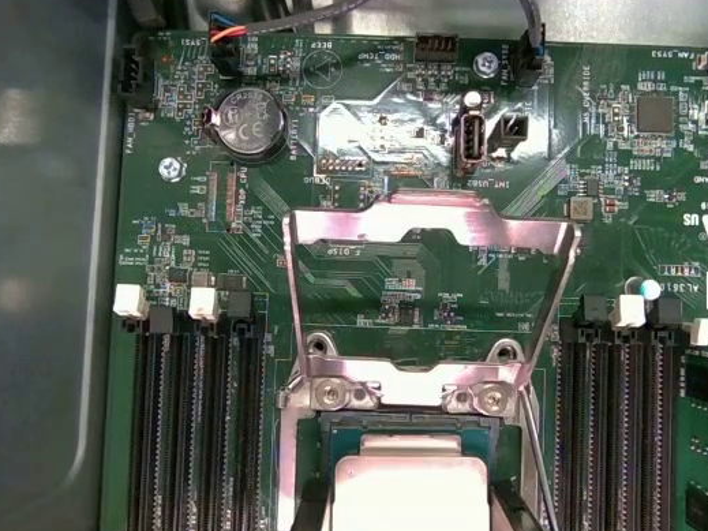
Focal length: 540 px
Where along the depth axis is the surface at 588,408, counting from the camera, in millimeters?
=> 152
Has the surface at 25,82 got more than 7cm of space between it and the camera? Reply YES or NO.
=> YES.
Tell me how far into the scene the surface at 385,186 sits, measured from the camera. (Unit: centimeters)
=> 16.3
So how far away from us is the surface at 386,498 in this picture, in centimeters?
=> 14.3
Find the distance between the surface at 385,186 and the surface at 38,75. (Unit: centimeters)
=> 9.3
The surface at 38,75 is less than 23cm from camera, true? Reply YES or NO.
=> YES.
